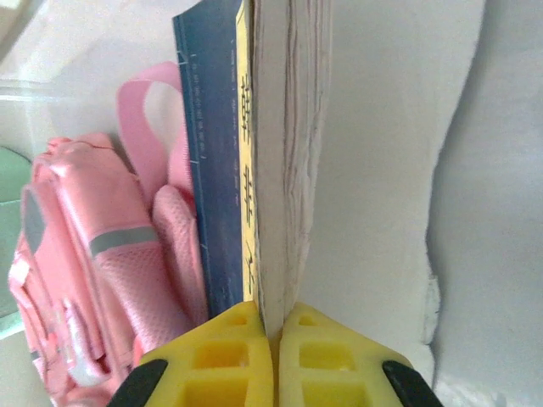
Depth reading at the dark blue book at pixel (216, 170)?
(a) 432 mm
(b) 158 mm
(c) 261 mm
(b)
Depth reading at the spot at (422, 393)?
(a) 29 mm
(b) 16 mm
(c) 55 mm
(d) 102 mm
(c)
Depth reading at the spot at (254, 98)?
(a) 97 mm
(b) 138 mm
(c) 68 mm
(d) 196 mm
(c)
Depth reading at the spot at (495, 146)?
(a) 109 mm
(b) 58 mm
(a)
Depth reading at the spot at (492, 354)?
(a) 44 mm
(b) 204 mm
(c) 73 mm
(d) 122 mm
(d)
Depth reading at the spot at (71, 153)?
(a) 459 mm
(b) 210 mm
(b)
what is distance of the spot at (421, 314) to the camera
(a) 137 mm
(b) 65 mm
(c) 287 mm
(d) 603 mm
(a)
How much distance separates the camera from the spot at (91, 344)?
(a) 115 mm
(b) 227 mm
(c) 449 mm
(b)
